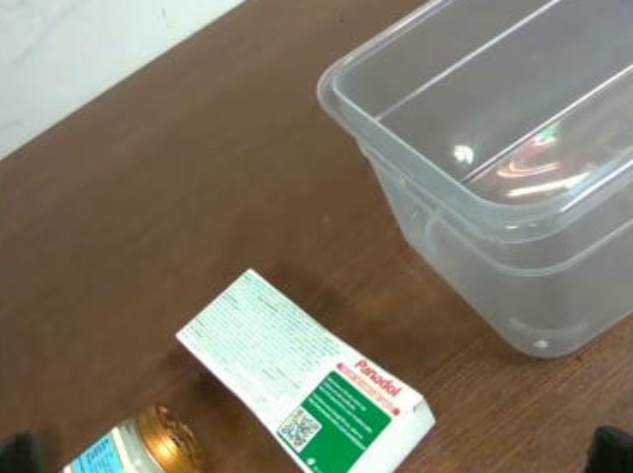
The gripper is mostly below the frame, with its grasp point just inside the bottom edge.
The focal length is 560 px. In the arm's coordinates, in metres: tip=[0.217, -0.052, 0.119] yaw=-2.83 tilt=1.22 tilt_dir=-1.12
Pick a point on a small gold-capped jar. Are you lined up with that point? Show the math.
Small gold-capped jar: pixel (136, 470)
Spot straight below the gripper: below the picture
Gap right in the picture ~ -0.113 m
Gap up in the picture ~ 0.049 m
Picture right, in the arm's axes = (cos(yaw), sin(yaw)) = (cos(-2.83), sin(-2.83)) = (-0.952, -0.307)
Picture up, in the arm's axes = (-sin(yaw), cos(yaw)) = (0.307, -0.952)
Move = gap right * picture right + gap up * picture up = -0.113 * (-0.952, -0.307) + 0.049 * (0.307, -0.952) = (0.123, -0.012) m
Target = tip + move = (0.217, -0.052) + (0.123, -0.012) = (0.340, -0.064) m
Length of the move = sqrt(0.123**2 + (-0.012)**2) = 0.124 m
Lined up (within 0.02 m)? 0.124 >= 0.02, so no
